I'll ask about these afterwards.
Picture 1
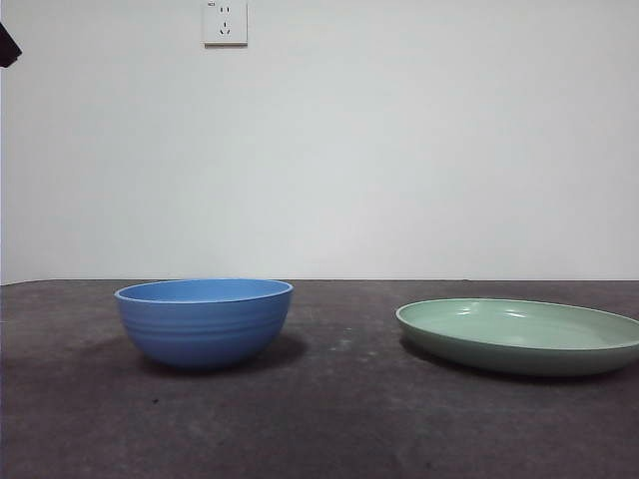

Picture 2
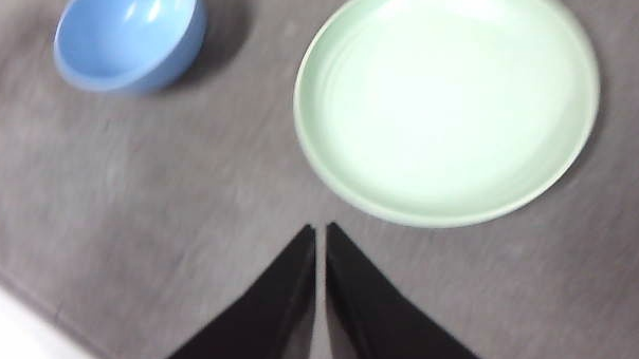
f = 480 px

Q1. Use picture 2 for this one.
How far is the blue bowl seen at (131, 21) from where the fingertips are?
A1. Approximately 40.0cm

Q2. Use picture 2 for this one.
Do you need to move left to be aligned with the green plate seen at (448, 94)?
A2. No

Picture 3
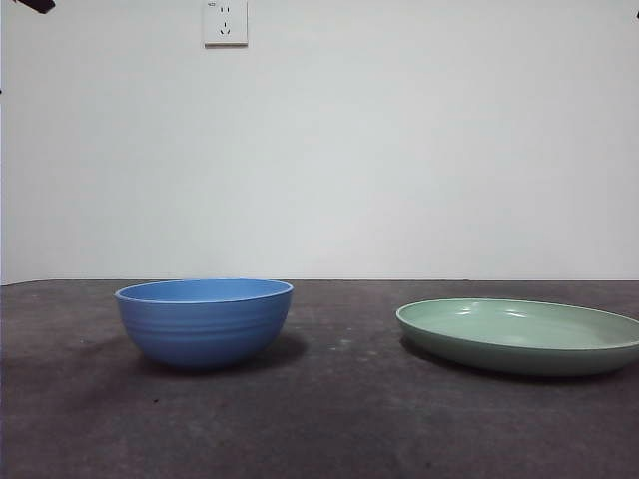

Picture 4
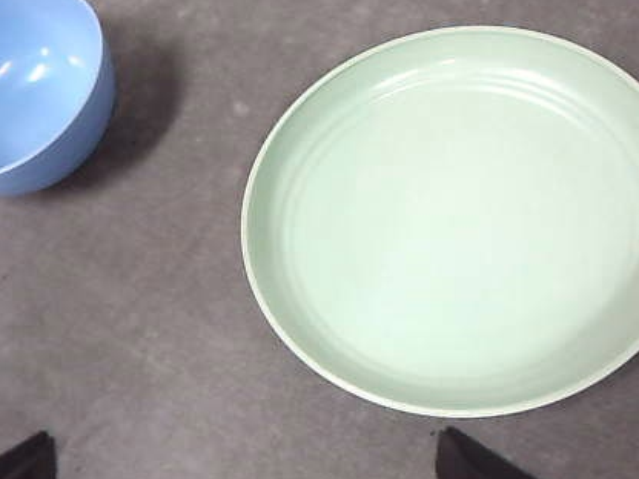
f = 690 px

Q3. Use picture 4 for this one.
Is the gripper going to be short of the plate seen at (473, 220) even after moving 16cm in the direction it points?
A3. Yes

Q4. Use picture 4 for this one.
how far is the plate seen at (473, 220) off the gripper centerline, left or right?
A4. 11.0cm right

